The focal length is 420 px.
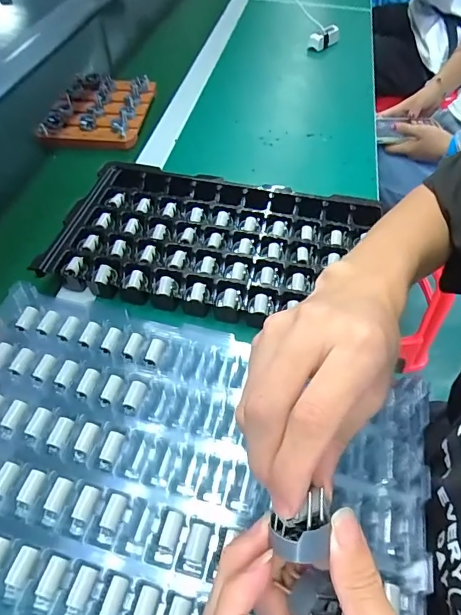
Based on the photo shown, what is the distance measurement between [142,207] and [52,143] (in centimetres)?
24.8

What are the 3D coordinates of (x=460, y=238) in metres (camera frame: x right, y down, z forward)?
(0.176, -0.053, 0.325)

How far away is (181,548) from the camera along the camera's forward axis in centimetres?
27.0

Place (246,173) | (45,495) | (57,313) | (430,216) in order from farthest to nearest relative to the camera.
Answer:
(246,173)
(57,313)
(430,216)
(45,495)

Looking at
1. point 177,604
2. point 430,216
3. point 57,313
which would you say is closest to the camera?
point 177,604

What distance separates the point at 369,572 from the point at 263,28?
1069mm

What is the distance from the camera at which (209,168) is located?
2.424 feet

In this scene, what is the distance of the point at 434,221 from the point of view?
335 mm

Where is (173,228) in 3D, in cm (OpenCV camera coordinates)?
(-6.4, -8.9, 47.8)

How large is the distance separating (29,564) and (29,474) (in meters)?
0.055

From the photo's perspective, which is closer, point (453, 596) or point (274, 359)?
point (274, 359)

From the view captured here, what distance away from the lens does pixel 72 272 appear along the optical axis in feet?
1.431

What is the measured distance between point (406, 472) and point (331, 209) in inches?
12.13

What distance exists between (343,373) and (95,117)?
641 mm

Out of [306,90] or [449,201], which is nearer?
[449,201]

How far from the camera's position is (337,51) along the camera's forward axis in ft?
2.842

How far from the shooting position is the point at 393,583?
0.849 feet

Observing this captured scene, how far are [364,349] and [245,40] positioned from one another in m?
0.892

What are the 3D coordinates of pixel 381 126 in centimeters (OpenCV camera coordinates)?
(28.1, -33.8, 79.1)

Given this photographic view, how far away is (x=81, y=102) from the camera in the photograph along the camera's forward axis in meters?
0.704

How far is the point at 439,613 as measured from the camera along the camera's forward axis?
26.8 cm

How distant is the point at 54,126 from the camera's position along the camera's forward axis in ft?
2.128

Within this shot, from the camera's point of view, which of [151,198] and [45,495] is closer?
[45,495]
